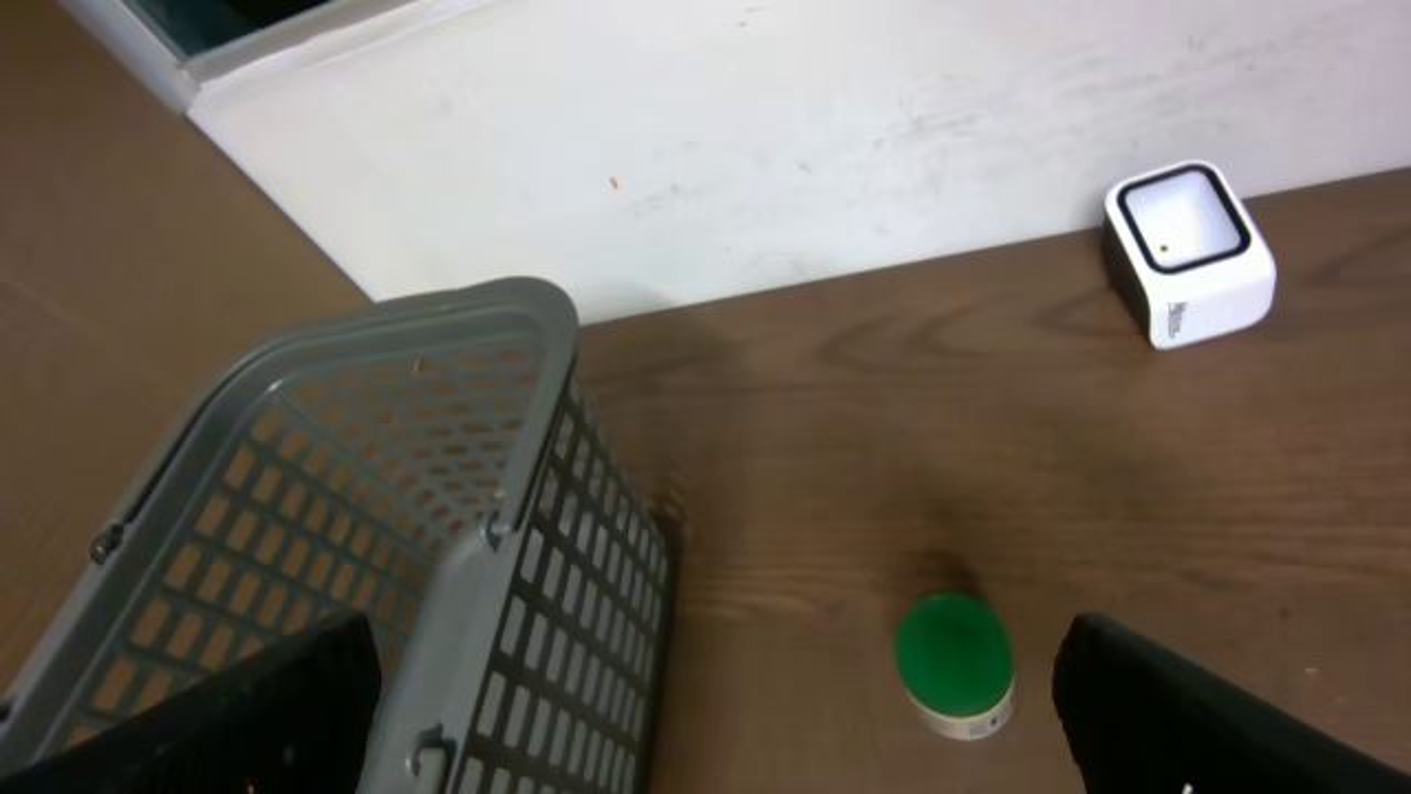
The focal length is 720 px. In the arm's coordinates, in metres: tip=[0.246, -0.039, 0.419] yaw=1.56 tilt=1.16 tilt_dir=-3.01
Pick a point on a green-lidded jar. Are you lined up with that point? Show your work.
Green-lidded jar: pixel (953, 642)
Spot straight below the gripper: below the picture
Gap right in the picture ~ 0.038 m
Gap up in the picture ~ 0.117 m
Picture right, in the arm's axes = (cos(yaw), sin(yaw)) = (cos(1.56), sin(1.56)) = (0.011, 1.000)
Picture up, in the arm's axes = (-sin(yaw), cos(yaw)) = (-1.000, 0.011)
Move = gap right * picture right + gap up * picture up = 0.038 * (0.011, 1.000) + 0.117 * (-1.000, 0.011) = (-0.117, 0.039) m
New position = tip + move = (0.246, -0.039) + (-0.117, 0.039) = (0.129, 0.000) m
Distance to move = sqrt((-0.117)**2 + 0.039**2) = 0.123 m
Lined up (within 0.02 m)? 0.123 >= 0.02, so no
